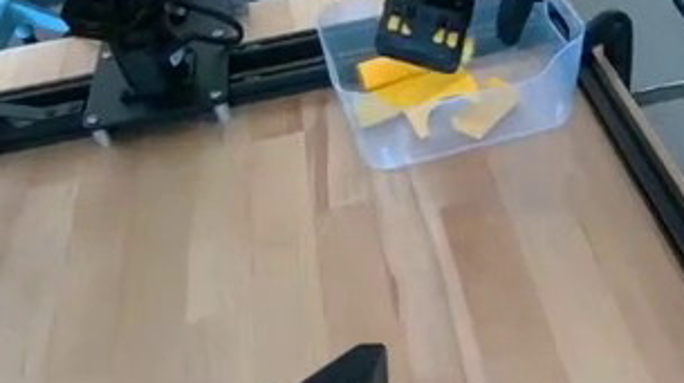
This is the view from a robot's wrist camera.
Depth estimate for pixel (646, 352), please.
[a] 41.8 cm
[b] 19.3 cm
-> a
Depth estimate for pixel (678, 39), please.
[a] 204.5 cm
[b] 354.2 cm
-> a
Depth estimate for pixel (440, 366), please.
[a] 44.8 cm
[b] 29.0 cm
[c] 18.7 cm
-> a
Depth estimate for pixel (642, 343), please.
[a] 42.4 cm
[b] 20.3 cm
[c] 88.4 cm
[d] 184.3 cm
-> a
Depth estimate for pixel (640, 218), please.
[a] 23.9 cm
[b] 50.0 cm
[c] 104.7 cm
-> b
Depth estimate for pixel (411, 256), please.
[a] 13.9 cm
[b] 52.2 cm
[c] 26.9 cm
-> b
